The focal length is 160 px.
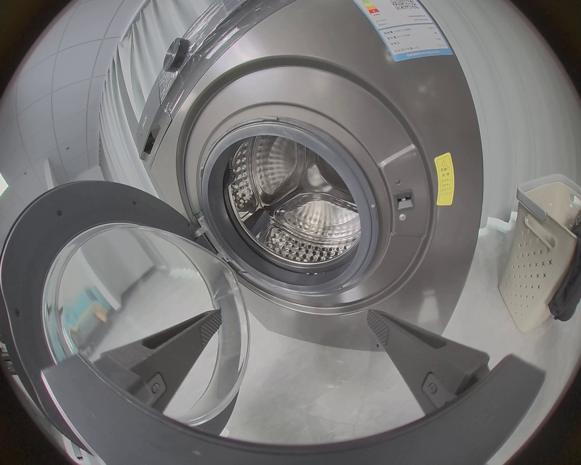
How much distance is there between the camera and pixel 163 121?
20.3cm

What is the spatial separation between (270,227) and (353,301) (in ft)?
1.317

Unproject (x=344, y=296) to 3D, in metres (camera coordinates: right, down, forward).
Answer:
(0.098, 0.117, 0.269)

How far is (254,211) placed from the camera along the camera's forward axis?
0.578 m

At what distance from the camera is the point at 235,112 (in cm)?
16.8

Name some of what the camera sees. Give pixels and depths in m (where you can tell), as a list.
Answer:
- basket [545, 248]
- drum [296, 212]: 0.565 m

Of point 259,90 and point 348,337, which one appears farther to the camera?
point 348,337

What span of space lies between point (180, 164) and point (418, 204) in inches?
15.26

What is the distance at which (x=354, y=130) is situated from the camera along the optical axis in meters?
0.135

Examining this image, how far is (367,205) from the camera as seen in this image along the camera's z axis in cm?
17.0

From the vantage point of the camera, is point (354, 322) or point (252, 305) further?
point (252, 305)

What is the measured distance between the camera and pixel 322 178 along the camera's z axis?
1.501 ft

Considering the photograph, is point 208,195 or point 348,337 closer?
point 208,195

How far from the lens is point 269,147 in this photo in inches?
19.01

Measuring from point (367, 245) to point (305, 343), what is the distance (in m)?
0.481

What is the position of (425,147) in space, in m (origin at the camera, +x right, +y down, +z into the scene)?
(0.127, -0.080, 0.109)

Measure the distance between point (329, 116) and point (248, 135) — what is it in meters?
0.102

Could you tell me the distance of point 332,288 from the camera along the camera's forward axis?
0.888ft
